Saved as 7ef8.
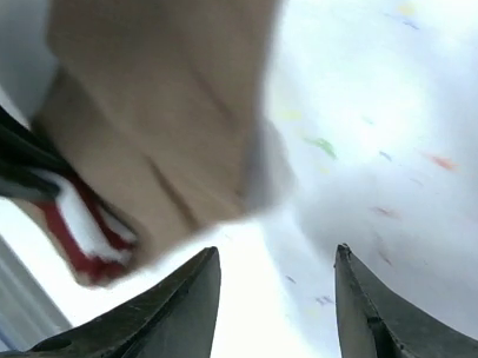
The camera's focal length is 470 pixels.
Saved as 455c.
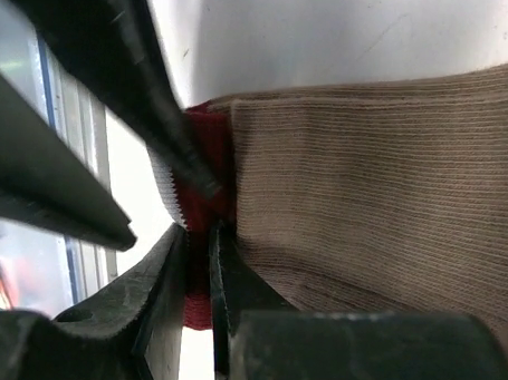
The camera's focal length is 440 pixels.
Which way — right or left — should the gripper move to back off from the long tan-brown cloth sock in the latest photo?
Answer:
left
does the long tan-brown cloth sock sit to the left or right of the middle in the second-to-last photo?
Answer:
left
